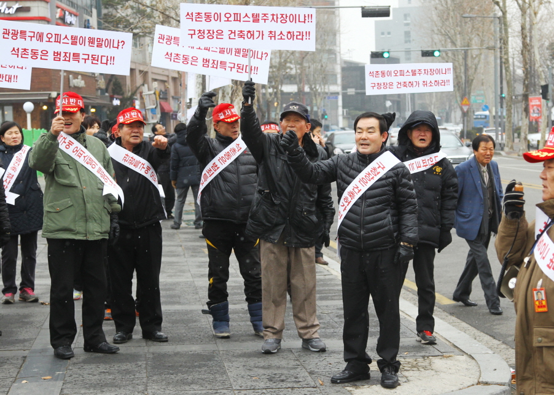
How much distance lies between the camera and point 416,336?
5.96 m

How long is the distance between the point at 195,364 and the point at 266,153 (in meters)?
1.72

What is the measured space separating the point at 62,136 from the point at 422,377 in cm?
327

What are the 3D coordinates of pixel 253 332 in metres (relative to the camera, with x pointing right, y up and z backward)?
(-0.21, -1.21, -6.17)

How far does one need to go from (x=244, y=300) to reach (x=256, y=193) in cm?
224

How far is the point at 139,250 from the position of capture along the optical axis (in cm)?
588

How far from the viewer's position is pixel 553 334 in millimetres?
3254

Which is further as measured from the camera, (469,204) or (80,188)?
(469,204)

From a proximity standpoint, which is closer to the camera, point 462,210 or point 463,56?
point 462,210

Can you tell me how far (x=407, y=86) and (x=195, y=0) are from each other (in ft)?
38.4

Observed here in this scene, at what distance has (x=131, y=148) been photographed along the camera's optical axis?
236 inches

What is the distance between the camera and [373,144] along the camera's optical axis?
484 cm

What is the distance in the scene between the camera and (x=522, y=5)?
3591 cm

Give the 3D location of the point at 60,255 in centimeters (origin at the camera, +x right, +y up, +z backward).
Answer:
(-168, -45, -535)

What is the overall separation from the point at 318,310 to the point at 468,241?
5.62 ft

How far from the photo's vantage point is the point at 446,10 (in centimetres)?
5334

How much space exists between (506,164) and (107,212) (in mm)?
28839

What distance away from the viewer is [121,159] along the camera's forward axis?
588 cm

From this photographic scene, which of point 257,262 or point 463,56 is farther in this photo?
point 463,56

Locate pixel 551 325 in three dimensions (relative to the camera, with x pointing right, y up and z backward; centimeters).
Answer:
(130, -60, -326)

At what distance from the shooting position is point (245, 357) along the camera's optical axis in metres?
5.37

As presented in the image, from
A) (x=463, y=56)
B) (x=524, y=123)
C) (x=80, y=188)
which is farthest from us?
(x=463, y=56)

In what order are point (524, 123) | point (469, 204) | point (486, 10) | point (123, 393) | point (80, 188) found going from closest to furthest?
point (123, 393)
point (80, 188)
point (469, 204)
point (524, 123)
point (486, 10)
